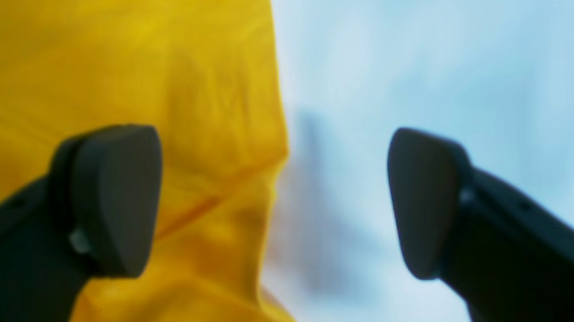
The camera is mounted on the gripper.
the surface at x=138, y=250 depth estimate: 3 inches
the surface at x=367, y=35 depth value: 7 inches
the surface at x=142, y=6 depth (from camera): 6 inches
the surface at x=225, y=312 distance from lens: 6 inches
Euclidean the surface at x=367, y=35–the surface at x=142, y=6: 4 inches
